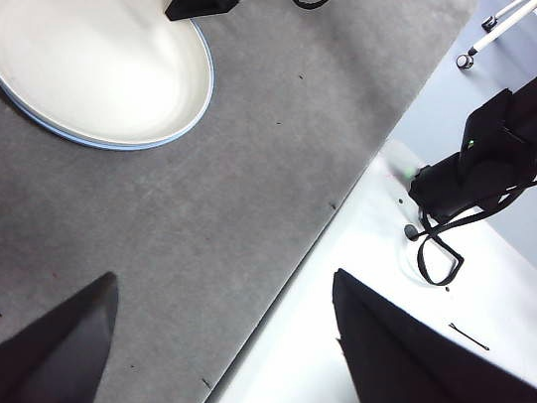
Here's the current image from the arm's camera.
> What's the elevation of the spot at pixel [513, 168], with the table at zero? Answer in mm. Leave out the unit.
120
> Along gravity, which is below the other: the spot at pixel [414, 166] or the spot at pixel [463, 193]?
spot at pixel [414, 166]
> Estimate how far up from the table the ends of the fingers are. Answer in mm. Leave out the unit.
242
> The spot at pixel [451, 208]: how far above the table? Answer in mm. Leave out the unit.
38
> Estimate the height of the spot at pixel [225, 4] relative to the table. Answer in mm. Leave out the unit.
61
